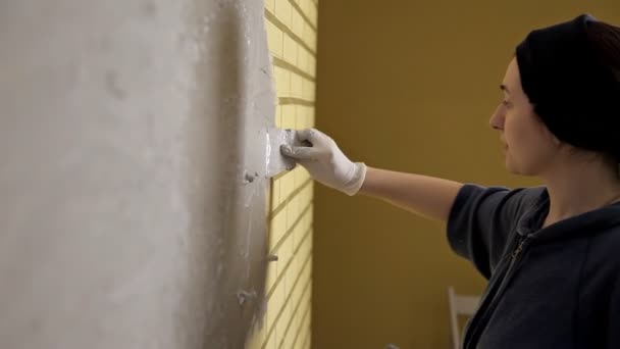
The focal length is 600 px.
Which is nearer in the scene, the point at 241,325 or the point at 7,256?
the point at 7,256

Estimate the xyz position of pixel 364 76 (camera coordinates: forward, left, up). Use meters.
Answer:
(2.94, -0.26, 0.48)

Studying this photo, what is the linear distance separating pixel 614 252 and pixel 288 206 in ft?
2.85

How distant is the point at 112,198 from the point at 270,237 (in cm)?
82

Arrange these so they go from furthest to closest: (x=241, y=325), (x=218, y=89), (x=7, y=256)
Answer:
1. (x=241, y=325)
2. (x=218, y=89)
3. (x=7, y=256)

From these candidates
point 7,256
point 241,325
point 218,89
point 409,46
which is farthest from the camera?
point 409,46

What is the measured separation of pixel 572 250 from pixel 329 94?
76.6 inches

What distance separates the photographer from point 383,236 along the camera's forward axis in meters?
2.98

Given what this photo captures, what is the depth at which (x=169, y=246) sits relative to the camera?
66 centimetres

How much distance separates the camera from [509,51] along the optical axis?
2.85m

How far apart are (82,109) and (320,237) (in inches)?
100.0

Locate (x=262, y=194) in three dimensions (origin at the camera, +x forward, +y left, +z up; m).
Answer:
(1.17, 0.09, -0.04)

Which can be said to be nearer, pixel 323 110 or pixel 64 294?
pixel 64 294

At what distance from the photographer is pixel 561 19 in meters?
2.85

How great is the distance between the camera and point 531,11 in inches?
112

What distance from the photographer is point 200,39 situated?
2.36 ft

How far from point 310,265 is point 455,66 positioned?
1.17 m

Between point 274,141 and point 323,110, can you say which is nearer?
point 274,141

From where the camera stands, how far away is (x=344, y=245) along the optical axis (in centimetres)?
299

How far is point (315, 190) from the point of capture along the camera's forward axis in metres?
2.95

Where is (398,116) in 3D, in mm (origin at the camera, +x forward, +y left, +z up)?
(2930, -427, 279)

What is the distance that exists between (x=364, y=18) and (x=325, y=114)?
0.49m

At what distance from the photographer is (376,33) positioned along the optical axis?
2.91 metres
